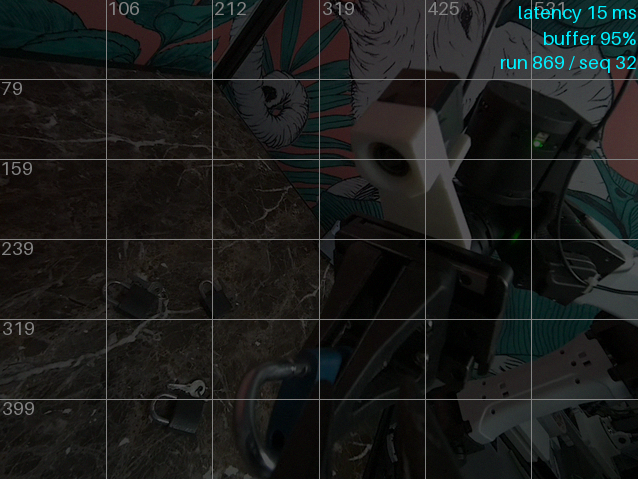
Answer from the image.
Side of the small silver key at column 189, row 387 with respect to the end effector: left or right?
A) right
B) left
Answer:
B) left
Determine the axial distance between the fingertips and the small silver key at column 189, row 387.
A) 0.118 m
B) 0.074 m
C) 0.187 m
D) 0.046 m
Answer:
C) 0.187 m
